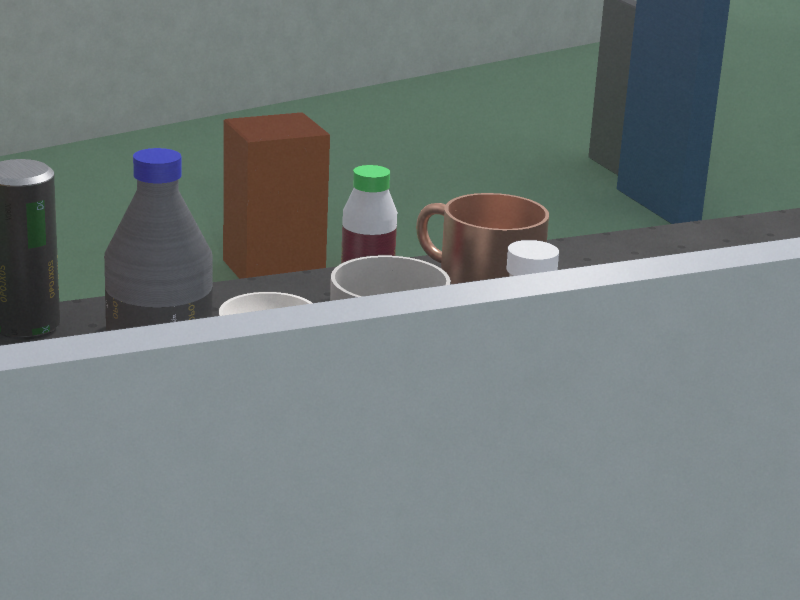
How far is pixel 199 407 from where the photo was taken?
1.982 feet

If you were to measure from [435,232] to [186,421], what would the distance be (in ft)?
11.62

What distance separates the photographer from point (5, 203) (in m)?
1.23

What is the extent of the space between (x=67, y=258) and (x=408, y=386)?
332.4cm

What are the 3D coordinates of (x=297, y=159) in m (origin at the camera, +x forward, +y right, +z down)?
(3.679, -0.231, -0.317)

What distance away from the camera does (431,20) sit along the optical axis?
538.8 centimetres

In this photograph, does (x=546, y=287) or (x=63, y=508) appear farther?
(x=546, y=287)

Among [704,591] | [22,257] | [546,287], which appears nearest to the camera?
[546,287]

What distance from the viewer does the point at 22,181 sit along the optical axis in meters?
1.23

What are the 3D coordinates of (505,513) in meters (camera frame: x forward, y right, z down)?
(0.686, 0.044, 0.090)

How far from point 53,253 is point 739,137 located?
3965mm

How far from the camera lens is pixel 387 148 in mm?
4728

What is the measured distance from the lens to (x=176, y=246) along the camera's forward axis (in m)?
1.02

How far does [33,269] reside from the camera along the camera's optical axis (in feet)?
4.13

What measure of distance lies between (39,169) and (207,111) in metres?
3.71

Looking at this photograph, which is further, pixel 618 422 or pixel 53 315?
pixel 53 315

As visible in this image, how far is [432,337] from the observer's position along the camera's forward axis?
635 mm
